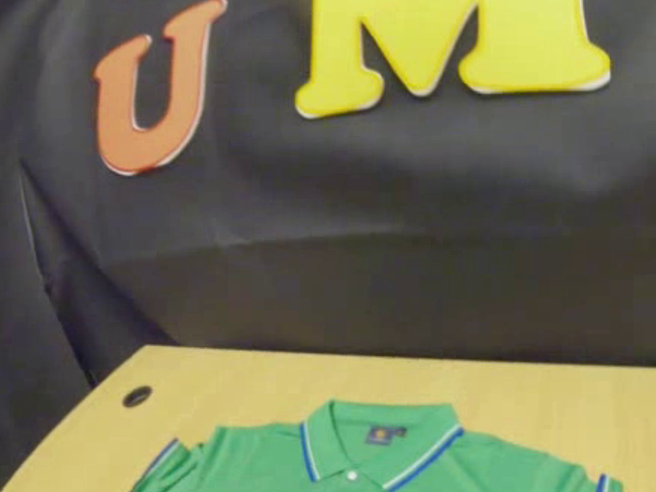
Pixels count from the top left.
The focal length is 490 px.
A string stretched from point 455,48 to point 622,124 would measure nineteen centimetres.
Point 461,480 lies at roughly thirty-six centimetres from the camera.
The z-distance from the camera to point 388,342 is sixty-two centimetres.
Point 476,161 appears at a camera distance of forty-eight centimetres.
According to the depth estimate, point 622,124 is forty centimetres from the camera.
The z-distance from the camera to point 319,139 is fifty-seven centimetres.
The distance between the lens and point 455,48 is forty-six centimetres.
